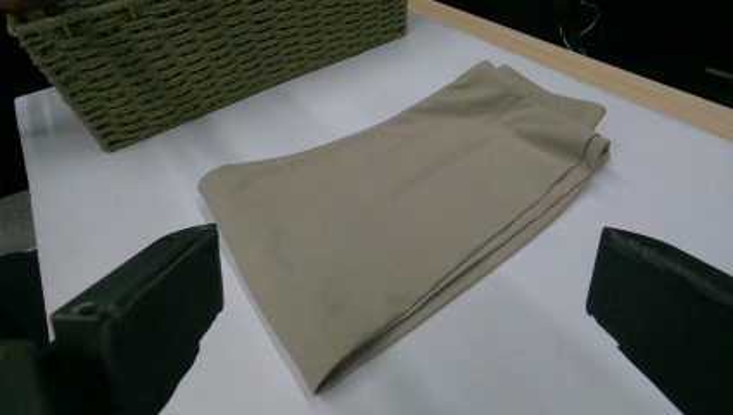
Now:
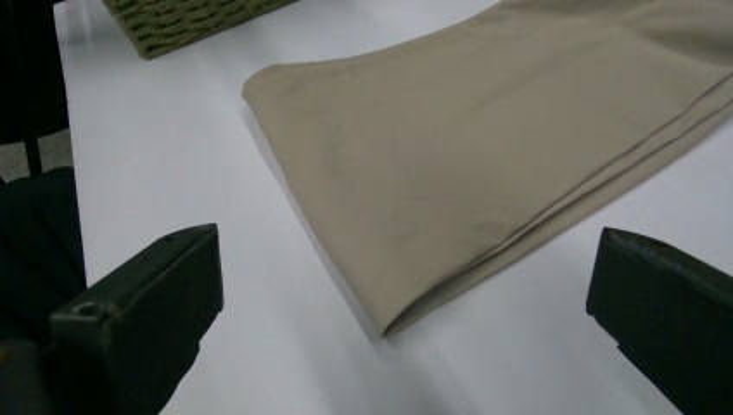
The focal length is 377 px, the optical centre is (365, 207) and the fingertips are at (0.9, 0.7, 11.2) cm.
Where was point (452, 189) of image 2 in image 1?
[371, 266]
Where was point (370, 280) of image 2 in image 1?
[305, 348]
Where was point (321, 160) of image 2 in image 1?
[266, 246]
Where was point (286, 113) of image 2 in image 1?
[236, 206]
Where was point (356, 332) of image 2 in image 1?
[295, 393]
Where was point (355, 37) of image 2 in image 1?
[295, 132]
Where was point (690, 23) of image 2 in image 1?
[544, 128]
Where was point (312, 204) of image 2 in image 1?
[258, 286]
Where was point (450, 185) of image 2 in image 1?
[370, 263]
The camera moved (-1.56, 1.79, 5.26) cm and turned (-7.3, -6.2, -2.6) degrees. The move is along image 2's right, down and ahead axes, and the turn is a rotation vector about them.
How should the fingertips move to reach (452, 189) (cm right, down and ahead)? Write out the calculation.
Match in image 1: (371, 266)
Lens distortion: small
Without the rotation = (371, 266) rotated by (7.3, 6.2, 2.6) degrees = (410, 219)
Shift in x = 410 - 452 = -42 px
Pixels from centre = 410 - 365 = 45 px
Depth = (focal length × move right - pixels from centre × move ahead) / shift = (377 × (-1.56) - 45 × 5.26) / (-42) = (-588.12 - 236.7) / (-42) = -824.82 / (-42) = 19.6 cm
Right of the camera = (x - centre x) × depth / focal length = (452 - 365) × 19.6 / 377 = 4.5 cm
Down from the camera = (y - centre y) × depth / focal length = (189 - 207) × 19.6 / 377 = -0.9 cm
Offset = (right, down, depth) - fingertips = (4.5, -0.9, 19.6) - (0.9, 0.7, 11.2) = (3.6, -1.6, 8.4) cm
Is that point where the fingertips would close? no
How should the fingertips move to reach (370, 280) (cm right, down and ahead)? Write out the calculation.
Match in image 1: (305, 348)
Lens distortion: small
Without the rotation = (305, 348) rotated by (7.3, 6.2, 2.6) degrees = (343, 292)
Shift in x = 343 - 370 = -27 px
Pixels from centre = 343 - 365 = -22 px
Depth = (focal length × move right - pixels from centre × move ahead) / shift = (377 × (-1.56) - (-22) × 5.26) / (-27) = (-588.12 - (-115.72)) / (-27) = -472.4 / (-27) = 17.5 cm
Right of the camera = (x - centre x) × depth / focal length = (370 - 365) × 17.5 / 377 = 0.2 cm
Down from the camera = (y - centre y) × depth / focal length = (280 - 207) × 17.5 / 377 = 3.4 cm
Offset = (right, down, depth) - fingertips = (0.2, 3.4, 17.5) - (0.9, 0.7, 11.2) = (-0.7, 2.7, 6.3) cm
Is that point where the fingertips would close? no
